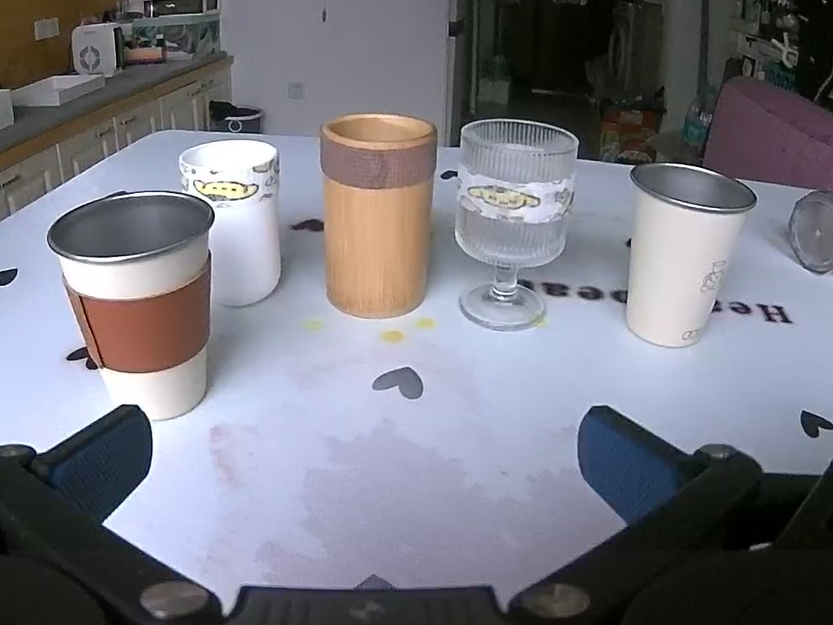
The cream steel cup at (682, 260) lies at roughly 34.6 cm from the camera.
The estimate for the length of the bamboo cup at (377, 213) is 13.3 cm.
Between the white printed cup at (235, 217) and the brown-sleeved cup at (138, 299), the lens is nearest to the brown-sleeved cup.
